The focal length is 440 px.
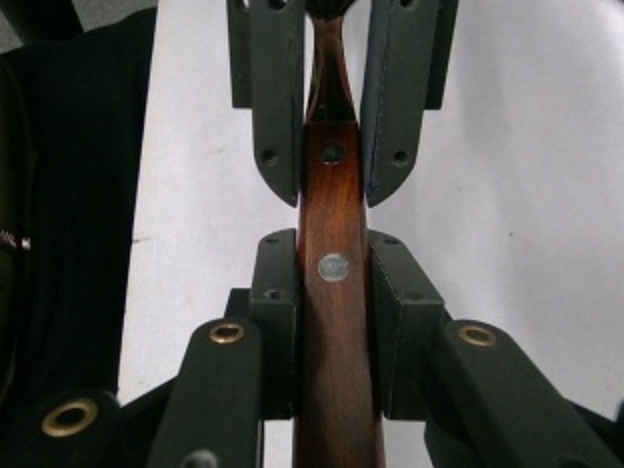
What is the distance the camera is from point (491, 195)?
0.497 ft

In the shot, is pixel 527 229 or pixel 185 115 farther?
pixel 185 115

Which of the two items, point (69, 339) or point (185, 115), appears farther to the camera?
point (69, 339)

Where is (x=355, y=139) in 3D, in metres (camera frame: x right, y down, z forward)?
(0.008, -0.018, 0.085)

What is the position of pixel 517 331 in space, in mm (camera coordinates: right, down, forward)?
(62, 30, 136)

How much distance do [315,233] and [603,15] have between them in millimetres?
170

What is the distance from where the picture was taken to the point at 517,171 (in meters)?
0.154

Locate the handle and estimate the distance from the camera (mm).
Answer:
[335,323], 68 mm

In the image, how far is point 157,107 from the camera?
17.2 cm

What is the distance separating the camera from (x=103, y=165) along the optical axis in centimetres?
22.1

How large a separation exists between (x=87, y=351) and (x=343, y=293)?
0.198 meters

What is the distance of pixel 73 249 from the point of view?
21.3 centimetres

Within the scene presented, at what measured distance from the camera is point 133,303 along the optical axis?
14.6cm

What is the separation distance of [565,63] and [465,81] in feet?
0.122

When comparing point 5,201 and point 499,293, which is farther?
point 5,201

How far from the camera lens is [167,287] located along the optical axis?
0.147m

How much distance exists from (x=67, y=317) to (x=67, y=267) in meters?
0.026

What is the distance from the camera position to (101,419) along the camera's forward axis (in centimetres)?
4.3
